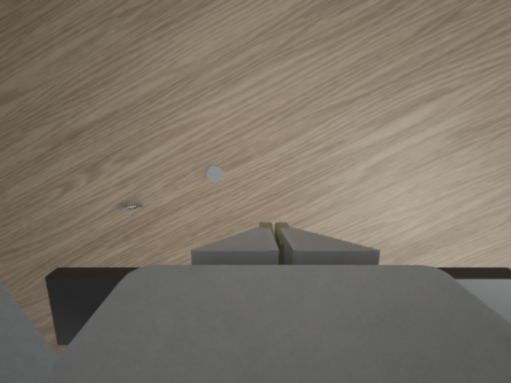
How far must the end effector move forward until its tips are level with the bolt, in mm?
246 mm.
Where is the bolt left-right relative to the gripper fingers, and how far, in mm?
Left by 167 mm.
how do i move the hand so it points straight at the point at (25,109), left/right and up/down
Answer in mm.
Left by 286 mm / up by 63 mm.
How far is the coin from the end effector fingertips, in mm?
253 mm.
